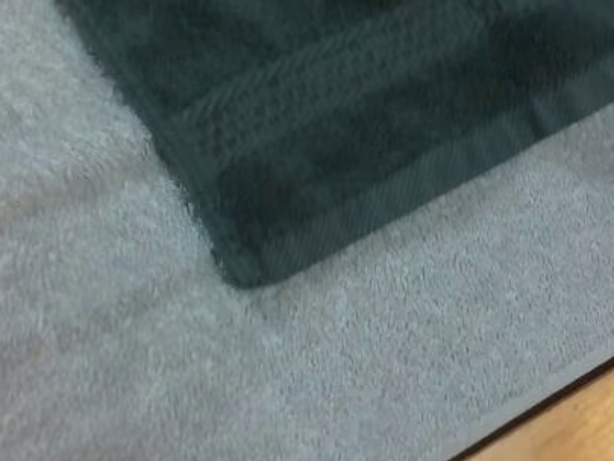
If you measured straight from the surface at 451,17 to the surface at 572,411 with a ruler, what would you get, in metres? Return JSON.
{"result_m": 0.162}

What depth would a depth sensor at the camera report for the surface at 572,411, in metres? Return JSON.
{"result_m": 0.361}

The surface at 523,18 is less than 0.86 meters from camera, true? Return JSON.
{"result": true}

distance from camera to the surface at 451,17, in metres? Return JSON.
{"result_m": 0.358}

